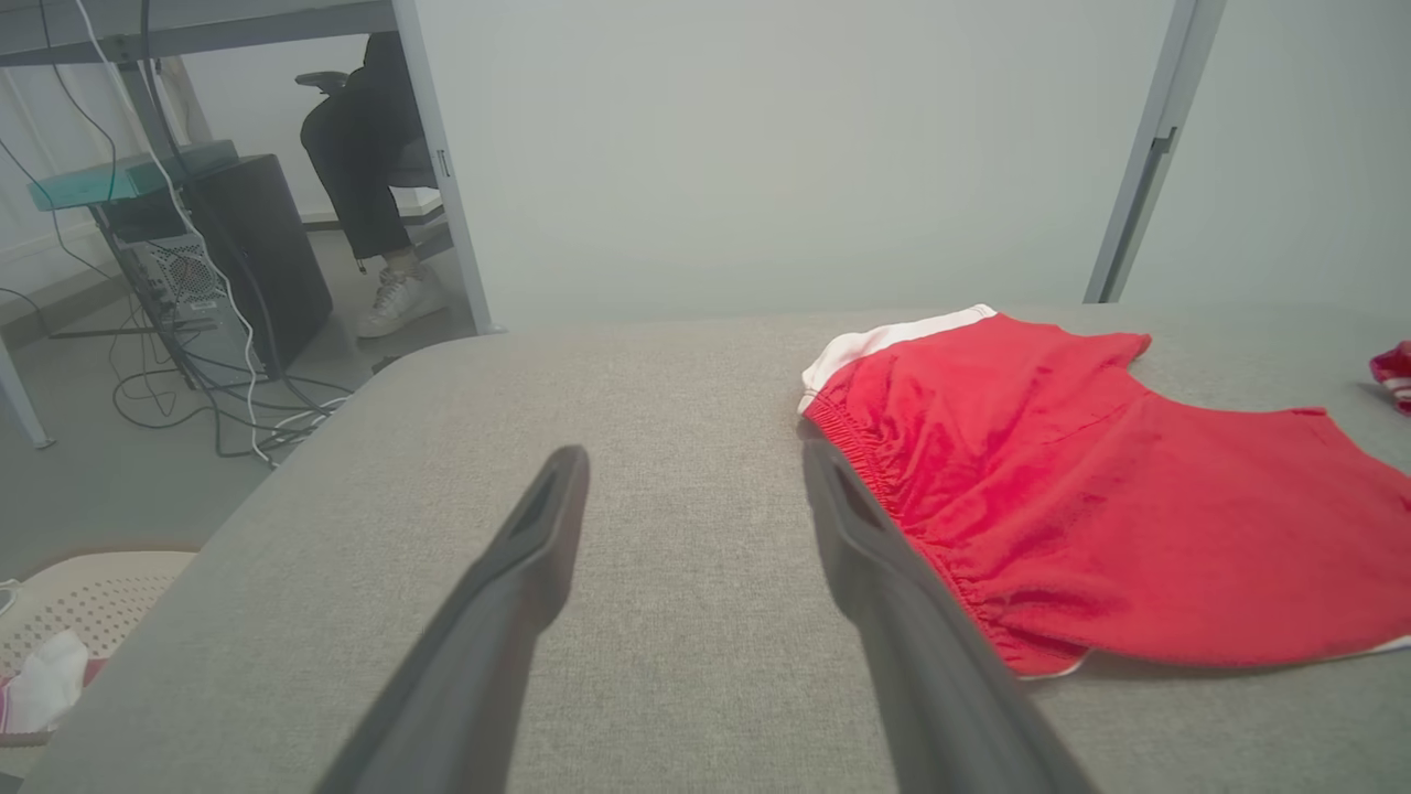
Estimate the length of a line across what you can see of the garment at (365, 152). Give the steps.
Actual span ≈ 43.3 cm
Edge pixels: (347, 79), (391, 250)
Span in pixels = √((391 - 347)² + (250 - 79)²) = 177 px
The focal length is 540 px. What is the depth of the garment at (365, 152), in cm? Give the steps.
Depth = focal length · actual span / span in pixels = 540 · 43.3 / 177 = 132.1 cm
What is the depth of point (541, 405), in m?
0.408
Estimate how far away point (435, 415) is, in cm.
41.1
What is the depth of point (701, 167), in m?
0.753
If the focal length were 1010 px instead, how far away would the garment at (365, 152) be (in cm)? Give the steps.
Depth = focal length · actual span / span in pixels = 1010 · 43.3 / 177 = 247.1 cm
